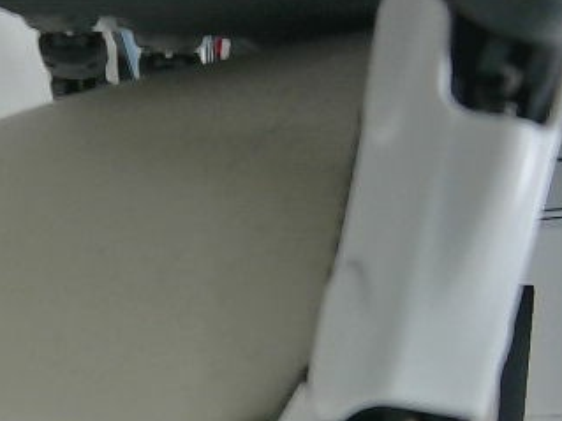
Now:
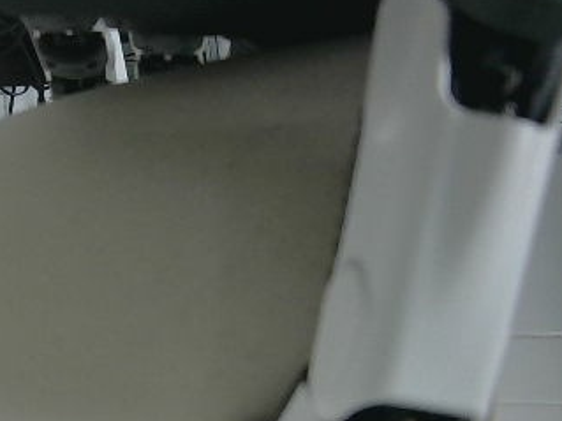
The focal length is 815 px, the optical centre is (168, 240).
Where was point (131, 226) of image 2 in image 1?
moved
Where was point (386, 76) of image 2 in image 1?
on the gripper
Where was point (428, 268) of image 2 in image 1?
moved
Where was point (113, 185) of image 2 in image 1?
moved
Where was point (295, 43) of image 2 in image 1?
on the gripper
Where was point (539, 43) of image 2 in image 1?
on the gripper
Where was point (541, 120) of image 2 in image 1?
on the gripper
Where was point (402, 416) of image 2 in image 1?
on the gripper
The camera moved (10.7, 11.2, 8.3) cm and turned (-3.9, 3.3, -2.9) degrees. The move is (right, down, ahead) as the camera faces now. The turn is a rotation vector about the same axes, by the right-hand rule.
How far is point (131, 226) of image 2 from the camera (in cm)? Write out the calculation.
In image 1: it moved, so can't triangulate
Estimated depth: about 11.3 cm
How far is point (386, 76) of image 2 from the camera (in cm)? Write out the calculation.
In image 1: it moves with the camera, so can't triangulate
Estimated depth: about 8.1 cm
